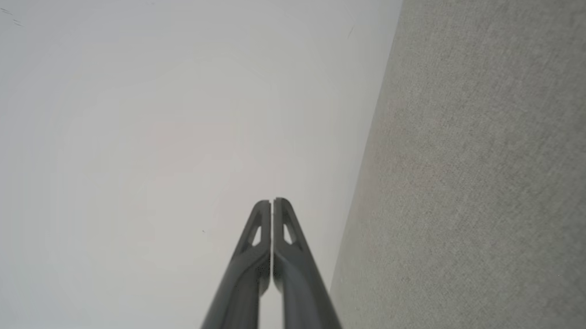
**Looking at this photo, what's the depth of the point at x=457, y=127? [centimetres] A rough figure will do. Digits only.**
22

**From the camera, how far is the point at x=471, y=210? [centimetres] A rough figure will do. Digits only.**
20

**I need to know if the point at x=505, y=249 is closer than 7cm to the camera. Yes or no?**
no

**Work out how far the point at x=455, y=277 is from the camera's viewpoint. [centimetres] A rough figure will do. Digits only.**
21

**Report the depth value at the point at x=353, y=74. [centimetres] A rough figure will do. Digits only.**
52

